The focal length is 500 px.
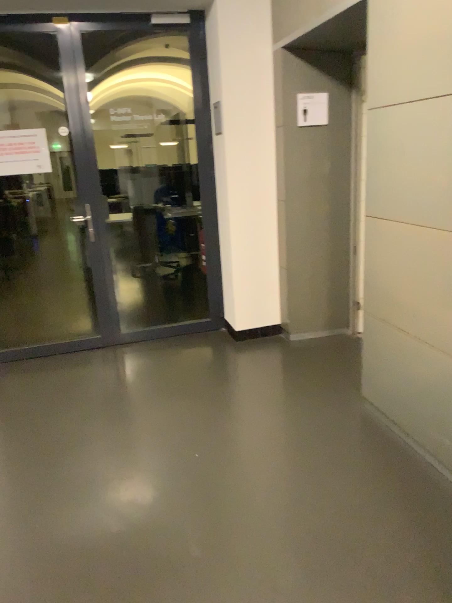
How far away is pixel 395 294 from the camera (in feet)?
7.72

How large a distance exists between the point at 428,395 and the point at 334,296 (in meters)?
1.78

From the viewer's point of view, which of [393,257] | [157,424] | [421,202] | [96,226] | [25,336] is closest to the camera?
[421,202]

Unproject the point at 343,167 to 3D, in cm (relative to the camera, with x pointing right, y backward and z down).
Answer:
(86, -361, -93)

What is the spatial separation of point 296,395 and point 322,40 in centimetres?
223

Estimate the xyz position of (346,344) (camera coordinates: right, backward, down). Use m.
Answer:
(0.93, -3.82, 0.38)

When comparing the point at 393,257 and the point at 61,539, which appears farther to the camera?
the point at 393,257

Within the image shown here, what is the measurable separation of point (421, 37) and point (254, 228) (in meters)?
2.00

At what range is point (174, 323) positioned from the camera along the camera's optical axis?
425 cm

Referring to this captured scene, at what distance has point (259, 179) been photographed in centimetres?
370

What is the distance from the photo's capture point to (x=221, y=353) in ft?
12.2

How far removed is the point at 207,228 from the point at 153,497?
2305 millimetres

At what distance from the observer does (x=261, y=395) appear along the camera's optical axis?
3029mm

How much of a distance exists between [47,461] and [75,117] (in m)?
2.38

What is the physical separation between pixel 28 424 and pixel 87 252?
147 centimetres

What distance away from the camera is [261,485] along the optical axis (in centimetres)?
221

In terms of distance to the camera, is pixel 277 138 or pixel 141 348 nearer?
pixel 277 138

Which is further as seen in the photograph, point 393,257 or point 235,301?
point 235,301

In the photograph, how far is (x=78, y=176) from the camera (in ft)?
12.1

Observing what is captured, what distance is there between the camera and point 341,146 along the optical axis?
11.7ft

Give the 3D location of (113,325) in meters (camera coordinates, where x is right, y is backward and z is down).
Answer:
(-0.90, -4.02, 0.24)

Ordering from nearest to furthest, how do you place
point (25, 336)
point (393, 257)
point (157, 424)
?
point (393, 257), point (157, 424), point (25, 336)

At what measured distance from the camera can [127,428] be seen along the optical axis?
275 centimetres
